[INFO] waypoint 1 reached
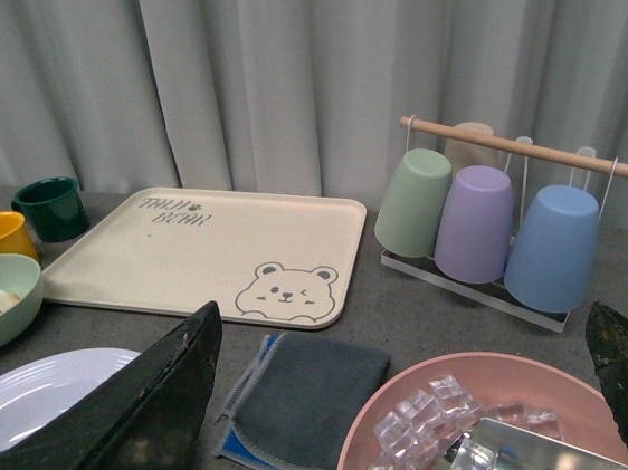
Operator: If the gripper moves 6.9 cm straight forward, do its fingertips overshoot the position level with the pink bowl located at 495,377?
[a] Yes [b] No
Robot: [b] No
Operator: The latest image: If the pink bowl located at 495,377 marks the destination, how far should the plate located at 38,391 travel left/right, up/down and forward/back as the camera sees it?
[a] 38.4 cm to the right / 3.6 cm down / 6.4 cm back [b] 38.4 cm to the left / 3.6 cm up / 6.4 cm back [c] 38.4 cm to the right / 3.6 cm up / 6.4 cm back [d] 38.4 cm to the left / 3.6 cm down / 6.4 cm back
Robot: [c] 38.4 cm to the right / 3.6 cm up / 6.4 cm back
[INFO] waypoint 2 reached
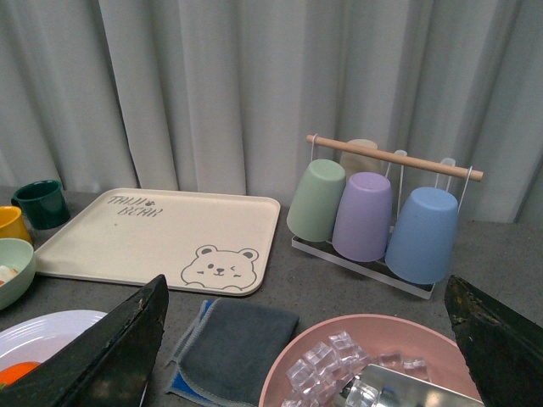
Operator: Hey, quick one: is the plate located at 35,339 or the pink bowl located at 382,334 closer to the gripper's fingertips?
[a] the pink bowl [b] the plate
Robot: [a] the pink bowl
